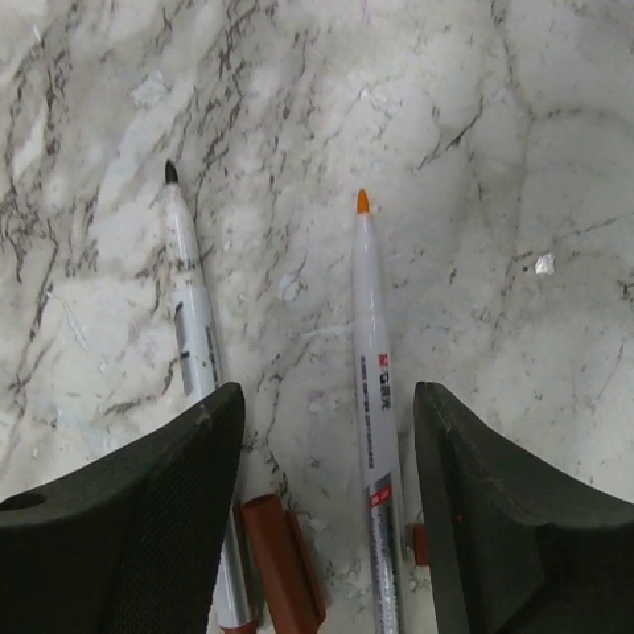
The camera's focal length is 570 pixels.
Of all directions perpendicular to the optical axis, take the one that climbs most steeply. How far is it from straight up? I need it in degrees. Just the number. 88
